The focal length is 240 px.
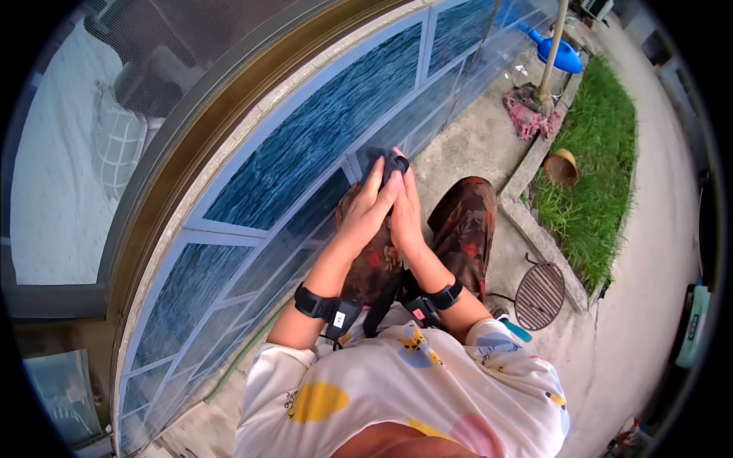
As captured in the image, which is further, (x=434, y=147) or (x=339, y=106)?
(x=434, y=147)

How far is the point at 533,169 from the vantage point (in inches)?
30.12

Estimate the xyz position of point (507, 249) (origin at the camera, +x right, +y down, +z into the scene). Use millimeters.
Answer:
(614, 75, 834)

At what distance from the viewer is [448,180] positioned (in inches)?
34.64

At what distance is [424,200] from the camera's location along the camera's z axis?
881mm

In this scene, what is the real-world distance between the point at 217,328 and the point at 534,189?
1320 mm

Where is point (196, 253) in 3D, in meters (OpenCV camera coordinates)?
(-0.202, 0.027, 0.241)

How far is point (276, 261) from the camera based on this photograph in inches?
20.25

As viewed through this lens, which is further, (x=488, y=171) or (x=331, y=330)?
(x=488, y=171)

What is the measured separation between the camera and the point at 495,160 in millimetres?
847

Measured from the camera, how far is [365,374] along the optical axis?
242 mm

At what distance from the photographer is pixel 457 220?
45.1 cm

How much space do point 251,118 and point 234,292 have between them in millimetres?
382

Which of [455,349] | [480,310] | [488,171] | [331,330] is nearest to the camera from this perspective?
[455,349]

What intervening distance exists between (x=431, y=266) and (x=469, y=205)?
178mm

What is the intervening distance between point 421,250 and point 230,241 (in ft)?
0.892

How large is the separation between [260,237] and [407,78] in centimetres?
35.6

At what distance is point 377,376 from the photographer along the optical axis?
235 millimetres

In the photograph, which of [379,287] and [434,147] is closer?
[379,287]

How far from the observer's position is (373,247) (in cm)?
48.0

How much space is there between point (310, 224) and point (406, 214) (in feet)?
0.861

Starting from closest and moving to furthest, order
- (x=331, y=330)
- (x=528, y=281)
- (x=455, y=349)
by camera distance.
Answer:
1. (x=455, y=349)
2. (x=331, y=330)
3. (x=528, y=281)

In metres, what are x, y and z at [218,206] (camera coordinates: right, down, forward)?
(-0.154, -0.027, 0.222)
